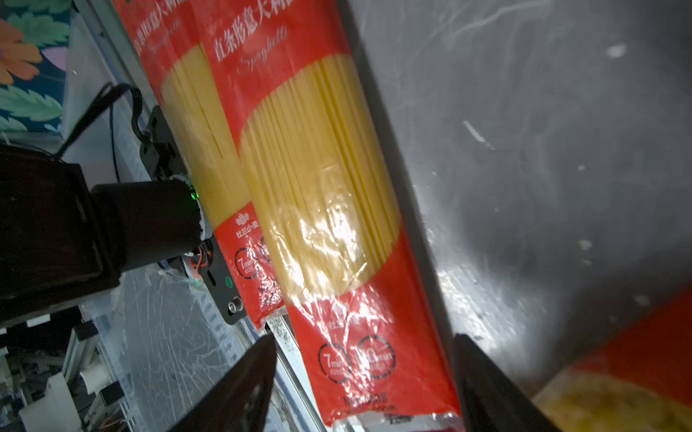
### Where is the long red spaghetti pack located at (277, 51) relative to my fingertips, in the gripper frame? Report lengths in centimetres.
left 4.1, up 10.0, forward 7.9

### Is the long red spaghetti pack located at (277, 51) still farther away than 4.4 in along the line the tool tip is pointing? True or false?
false

